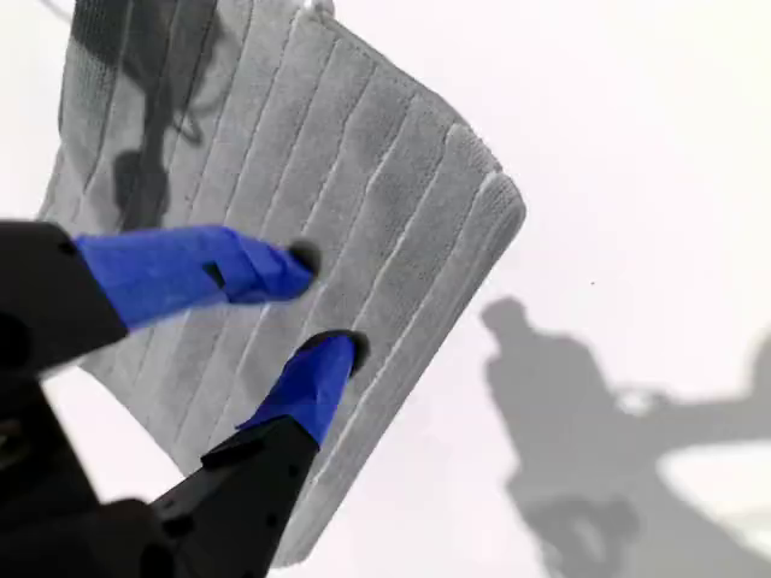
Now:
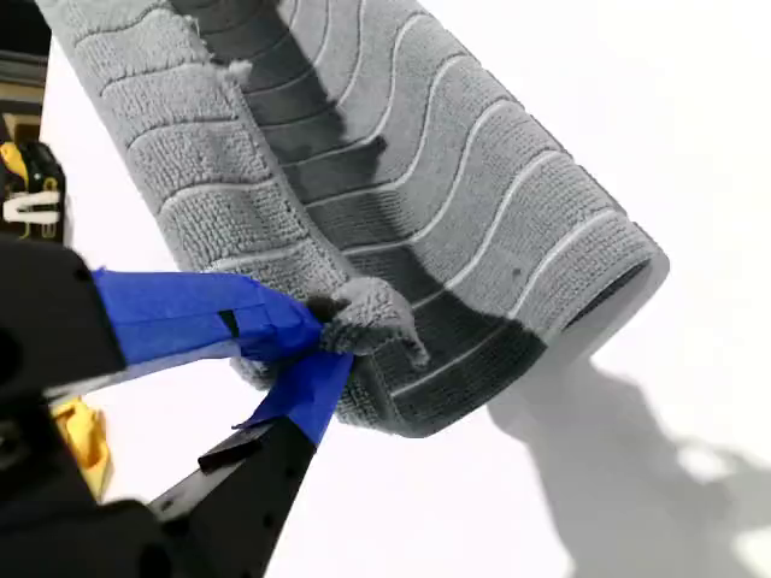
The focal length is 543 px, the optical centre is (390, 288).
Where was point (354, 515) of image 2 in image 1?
out of view
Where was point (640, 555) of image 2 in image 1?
out of view
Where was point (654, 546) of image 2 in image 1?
out of view
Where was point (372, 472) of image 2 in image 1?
out of view
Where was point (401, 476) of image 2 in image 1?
out of view
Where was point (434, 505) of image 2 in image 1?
out of view
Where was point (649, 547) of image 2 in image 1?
out of view
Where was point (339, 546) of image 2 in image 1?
out of view
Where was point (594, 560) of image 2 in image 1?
out of view
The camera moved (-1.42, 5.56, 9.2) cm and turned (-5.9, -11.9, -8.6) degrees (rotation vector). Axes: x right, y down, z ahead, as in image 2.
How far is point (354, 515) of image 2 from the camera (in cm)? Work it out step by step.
Match in image 1: out of view, so can't triangulate
Depth ≈ 27.8 cm
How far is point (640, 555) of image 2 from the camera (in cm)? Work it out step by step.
Match in image 1: out of view, so can't triangulate
Depth ≈ 17.9 cm
